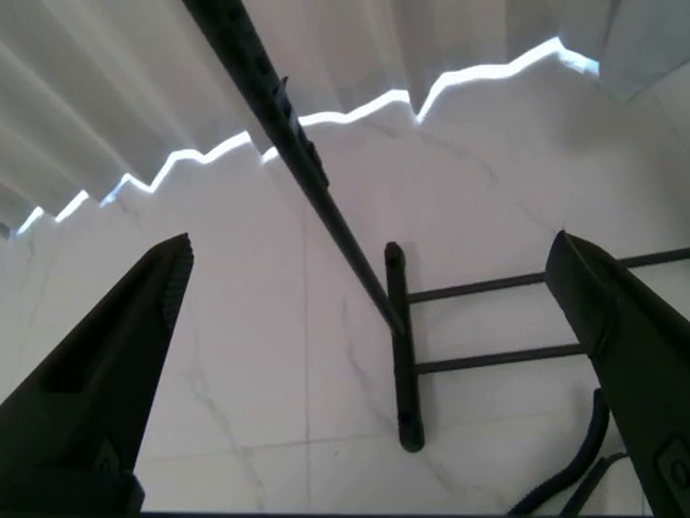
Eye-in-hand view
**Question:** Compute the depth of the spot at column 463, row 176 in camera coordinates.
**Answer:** 1053 millimeters

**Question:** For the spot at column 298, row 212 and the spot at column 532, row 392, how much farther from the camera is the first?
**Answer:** 352 millimeters

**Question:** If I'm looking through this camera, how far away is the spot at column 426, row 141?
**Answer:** 1131 millimeters

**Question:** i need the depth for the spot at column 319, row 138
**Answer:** 1243 millimeters

